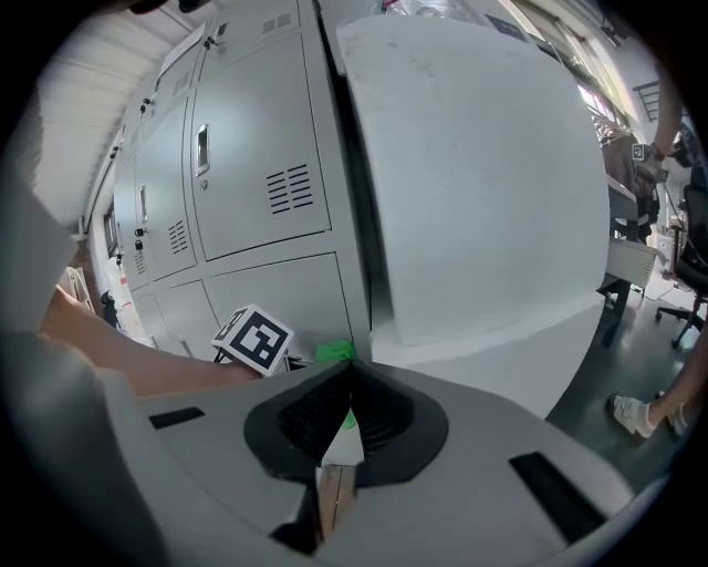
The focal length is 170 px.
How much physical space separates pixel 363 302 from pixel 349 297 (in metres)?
0.023

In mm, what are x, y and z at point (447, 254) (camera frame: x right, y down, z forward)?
(104, -30, 171)

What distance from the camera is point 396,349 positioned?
21.6 centimetres

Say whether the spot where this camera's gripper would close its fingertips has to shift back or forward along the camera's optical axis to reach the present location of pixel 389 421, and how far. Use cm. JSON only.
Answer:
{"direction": "back", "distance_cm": 3.8}

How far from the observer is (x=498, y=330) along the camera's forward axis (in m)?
0.189

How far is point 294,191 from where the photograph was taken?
0.693ft

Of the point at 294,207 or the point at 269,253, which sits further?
the point at 269,253

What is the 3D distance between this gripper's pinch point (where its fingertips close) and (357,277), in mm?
144

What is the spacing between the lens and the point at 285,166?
0.662ft

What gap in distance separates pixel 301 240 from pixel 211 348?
380 mm

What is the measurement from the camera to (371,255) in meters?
0.350

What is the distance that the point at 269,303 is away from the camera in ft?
0.878

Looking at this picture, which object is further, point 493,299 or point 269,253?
point 269,253

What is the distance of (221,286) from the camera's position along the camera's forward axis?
10.66 inches

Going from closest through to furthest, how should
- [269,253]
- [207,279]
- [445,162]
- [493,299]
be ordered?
[445,162] < [493,299] < [269,253] < [207,279]

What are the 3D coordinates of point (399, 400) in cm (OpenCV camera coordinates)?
(2.1, 5.4, 6.5)

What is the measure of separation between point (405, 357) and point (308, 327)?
0.533ft

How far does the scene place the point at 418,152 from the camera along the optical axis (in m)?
0.141

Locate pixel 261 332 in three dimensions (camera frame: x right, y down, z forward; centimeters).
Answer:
(-10.8, 6.0, 17.6)

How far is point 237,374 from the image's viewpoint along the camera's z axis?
0.151 m

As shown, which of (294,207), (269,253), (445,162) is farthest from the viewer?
(269,253)

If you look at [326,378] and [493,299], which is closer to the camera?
[326,378]

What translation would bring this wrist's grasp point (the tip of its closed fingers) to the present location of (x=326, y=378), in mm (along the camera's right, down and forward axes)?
(-8, -1, -25)

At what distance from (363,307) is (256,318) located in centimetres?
14.8

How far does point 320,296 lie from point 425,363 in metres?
0.175

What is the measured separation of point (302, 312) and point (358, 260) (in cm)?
12.6

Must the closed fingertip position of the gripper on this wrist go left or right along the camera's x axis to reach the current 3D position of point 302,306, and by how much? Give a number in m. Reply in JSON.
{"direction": "left", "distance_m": 0.077}
